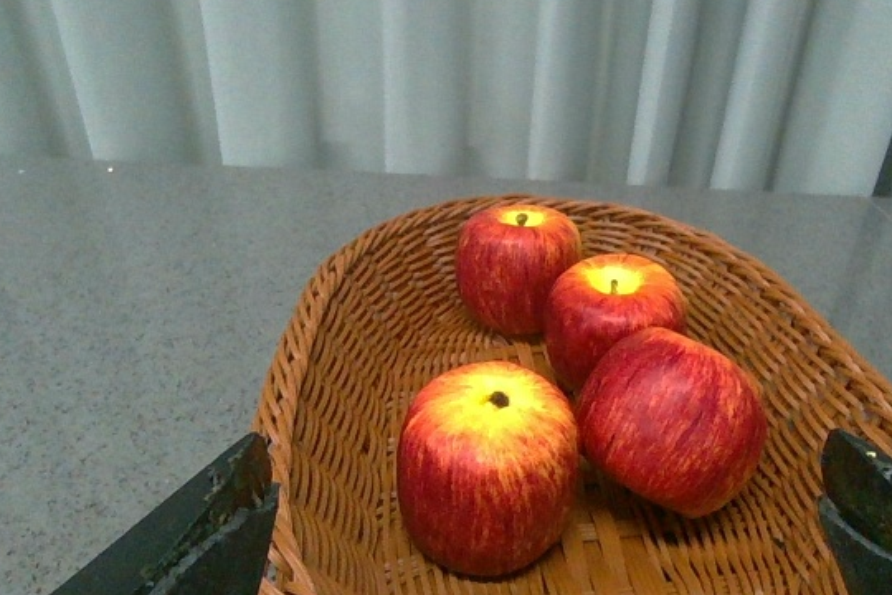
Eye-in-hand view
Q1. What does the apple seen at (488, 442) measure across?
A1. 0.063 m.

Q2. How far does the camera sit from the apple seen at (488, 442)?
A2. 0.219 m.

